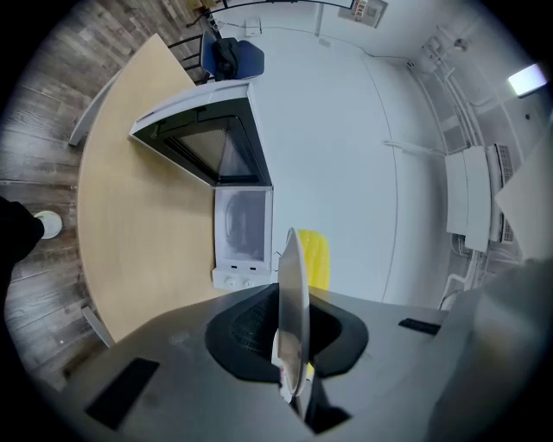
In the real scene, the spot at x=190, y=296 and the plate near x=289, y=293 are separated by 37 cm, point to point.
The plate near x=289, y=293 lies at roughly 9 cm from the camera.
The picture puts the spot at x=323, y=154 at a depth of 93 cm.
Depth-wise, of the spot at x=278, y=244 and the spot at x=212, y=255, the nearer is the spot at x=212, y=255.
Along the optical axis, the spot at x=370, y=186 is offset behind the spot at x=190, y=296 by 64 cm.
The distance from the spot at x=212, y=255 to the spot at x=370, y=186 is 120 cm.
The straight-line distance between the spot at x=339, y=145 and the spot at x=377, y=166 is 39 cm.
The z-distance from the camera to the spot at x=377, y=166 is 92 cm.
